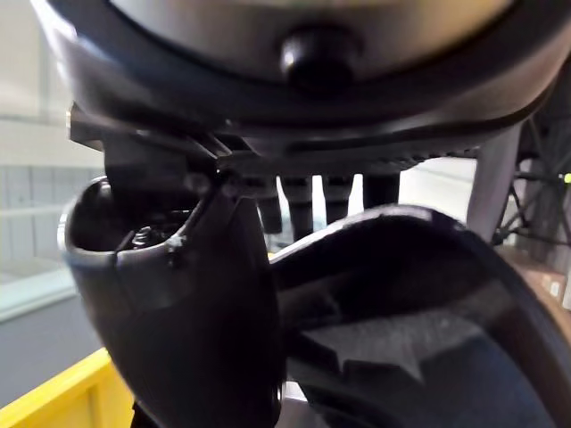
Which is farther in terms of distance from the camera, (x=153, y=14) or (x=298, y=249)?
(x=298, y=249)

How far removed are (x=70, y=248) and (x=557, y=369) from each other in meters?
0.128

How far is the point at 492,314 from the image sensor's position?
0.079 m

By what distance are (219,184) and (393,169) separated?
0.046 metres

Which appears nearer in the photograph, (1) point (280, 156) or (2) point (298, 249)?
(1) point (280, 156)

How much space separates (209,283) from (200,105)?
0.038 m

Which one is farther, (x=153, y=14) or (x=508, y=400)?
(x=508, y=400)

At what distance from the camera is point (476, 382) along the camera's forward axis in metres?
0.084

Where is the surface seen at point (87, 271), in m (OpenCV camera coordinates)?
(-0.042, 0.011, 0.056)

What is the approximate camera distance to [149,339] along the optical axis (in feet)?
0.199

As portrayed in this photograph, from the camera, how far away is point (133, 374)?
0.069 meters

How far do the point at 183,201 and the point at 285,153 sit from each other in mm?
27

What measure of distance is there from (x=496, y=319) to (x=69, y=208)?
125 mm

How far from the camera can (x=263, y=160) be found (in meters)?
0.064

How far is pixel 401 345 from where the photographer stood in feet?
0.294

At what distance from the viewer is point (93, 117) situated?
2.33 inches

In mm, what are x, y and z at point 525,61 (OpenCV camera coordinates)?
(43, -29, 49)

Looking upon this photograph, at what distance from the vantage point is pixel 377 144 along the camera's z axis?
0.062 metres

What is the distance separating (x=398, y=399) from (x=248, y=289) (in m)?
0.068

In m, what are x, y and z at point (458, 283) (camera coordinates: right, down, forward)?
(0.048, 0.019, 0.078)

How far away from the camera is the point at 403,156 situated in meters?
0.068
